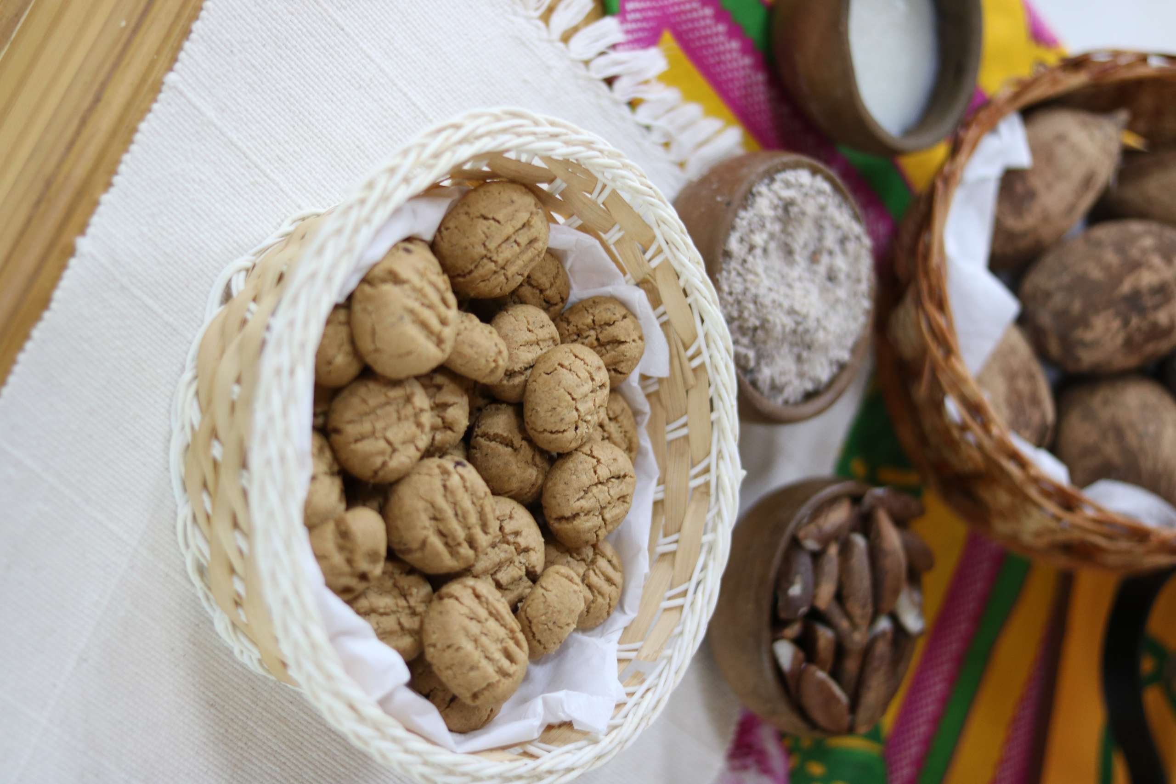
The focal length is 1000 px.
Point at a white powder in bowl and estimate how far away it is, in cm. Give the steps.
Position in the image: (794, 284)
Edges: (789, 402), (801, 169)
Span in the image = √((801 - 789)² + (402 - 169)²) = 233 px
True span ≈ 8.6 cm
Depth = focal length · true span / span in the image = 1000 · 8.6 / 233 = 36.9 cm
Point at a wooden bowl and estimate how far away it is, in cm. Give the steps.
Position in the image: (712, 238)
Edges: (728, 160), (805, 419)
Span in the image = √((805 - 728)² + (419 - 160)²) = 270 px
True span ≈ 9.8 cm
Depth = focal length · true span / span in the image = 1000 · 9.8 / 270 = 36.3 cm
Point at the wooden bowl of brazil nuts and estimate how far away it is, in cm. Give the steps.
Position in the image: (822, 606)
Edges: (792, 732), (850, 483)
Span in the image = √((850 - 792)² + (732 - 483)²) = 256 px
True span ≈ 9.4 cm
Depth = focal length · true span / span in the image = 1000 · 9.4 / 256 = 36.7 cm
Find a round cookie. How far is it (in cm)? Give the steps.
Position in the image: (404, 313)
Edges: (399, 377), (410, 240)
Span in the image = √((410 - 399)² + (377 - 240)²) = 137 px
True span ≈ 3.6 cm
Depth = focal length · true span / span in the image = 1000 · 3.6 / 137 = 26.3 cm
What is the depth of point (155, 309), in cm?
30.9
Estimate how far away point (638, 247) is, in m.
0.325
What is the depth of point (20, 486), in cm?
29.5
